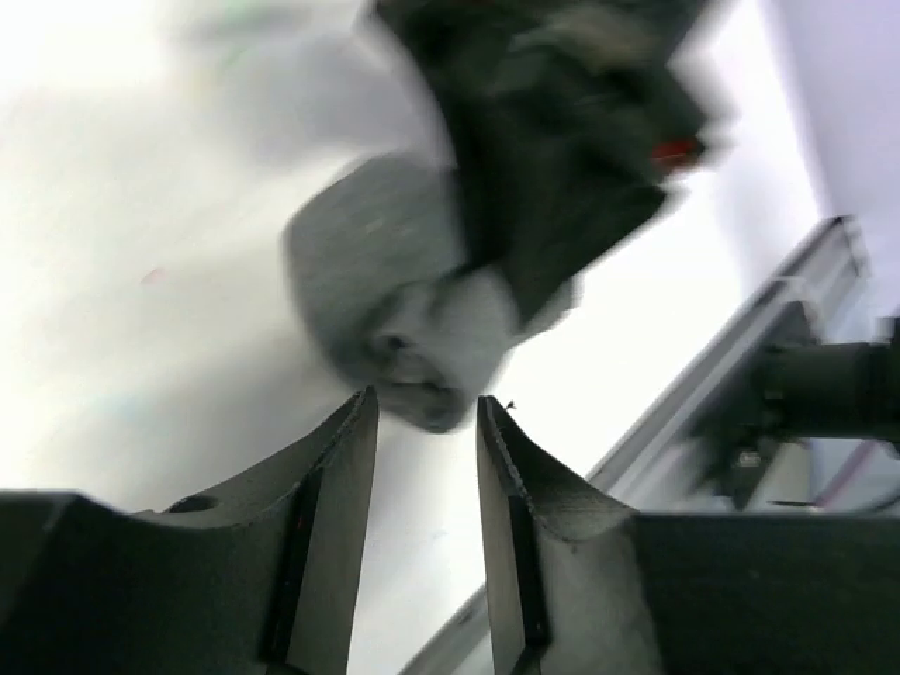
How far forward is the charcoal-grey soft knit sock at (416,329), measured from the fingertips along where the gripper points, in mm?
36 mm
